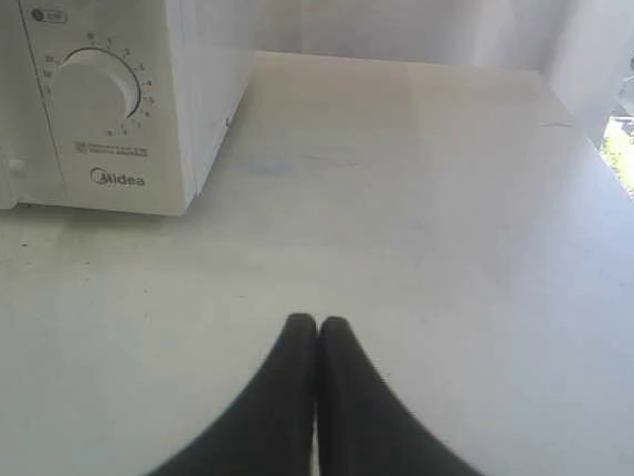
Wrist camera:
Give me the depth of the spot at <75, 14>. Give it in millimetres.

294 millimetres from the camera.

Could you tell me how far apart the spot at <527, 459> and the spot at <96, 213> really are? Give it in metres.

It's about 0.319 metres.

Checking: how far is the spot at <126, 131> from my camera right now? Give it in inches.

I'd estimate 13.4 inches.

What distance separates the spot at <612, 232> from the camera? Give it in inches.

Approximately 15.8 inches.

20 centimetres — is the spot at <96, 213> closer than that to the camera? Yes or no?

no

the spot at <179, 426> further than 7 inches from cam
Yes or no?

yes

